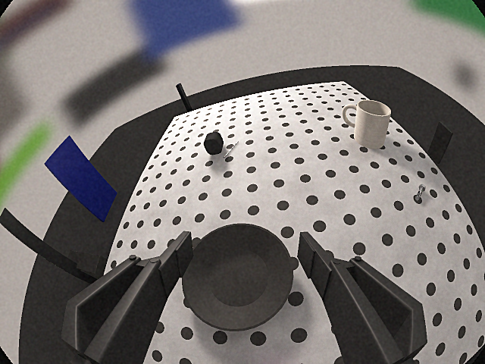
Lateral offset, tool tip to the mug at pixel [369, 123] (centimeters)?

24.1 centimeters right

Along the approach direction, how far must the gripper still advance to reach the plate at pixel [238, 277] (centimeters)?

6.9 centimeters

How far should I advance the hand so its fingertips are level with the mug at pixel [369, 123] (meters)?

0.165 meters

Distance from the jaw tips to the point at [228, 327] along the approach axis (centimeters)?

0.6 centimeters

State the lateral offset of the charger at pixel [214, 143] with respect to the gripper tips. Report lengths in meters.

0.073 meters left

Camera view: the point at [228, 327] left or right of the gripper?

Left

